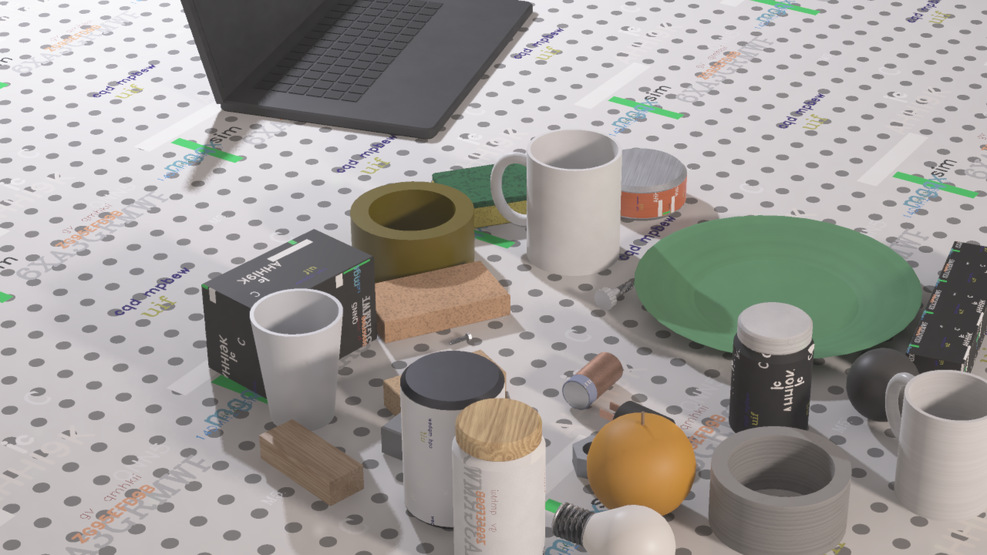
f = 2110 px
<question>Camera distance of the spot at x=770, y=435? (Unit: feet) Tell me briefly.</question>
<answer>Depth: 5.0 feet.</answer>
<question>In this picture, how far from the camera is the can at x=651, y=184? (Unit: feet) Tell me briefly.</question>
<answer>Around 6.2 feet.</answer>
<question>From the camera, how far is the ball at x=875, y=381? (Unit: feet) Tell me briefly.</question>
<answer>5.2 feet.</answer>
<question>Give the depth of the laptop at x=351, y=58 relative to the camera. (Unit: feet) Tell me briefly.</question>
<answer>Roughly 7.2 feet.</answer>
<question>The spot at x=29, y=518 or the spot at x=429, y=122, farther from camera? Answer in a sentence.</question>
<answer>It's the spot at x=429, y=122.</answer>
